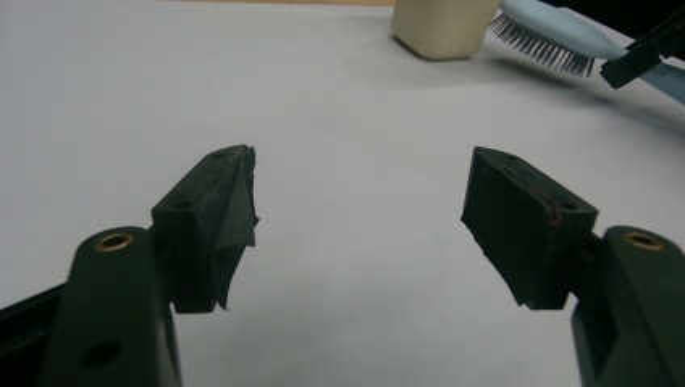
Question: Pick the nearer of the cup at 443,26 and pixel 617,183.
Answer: pixel 617,183

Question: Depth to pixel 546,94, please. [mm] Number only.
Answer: 344

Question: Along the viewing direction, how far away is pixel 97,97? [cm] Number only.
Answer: 21.3

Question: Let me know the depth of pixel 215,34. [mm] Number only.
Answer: 313

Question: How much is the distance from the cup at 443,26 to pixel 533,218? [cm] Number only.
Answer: 29.7

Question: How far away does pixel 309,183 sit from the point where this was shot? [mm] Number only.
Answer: 189

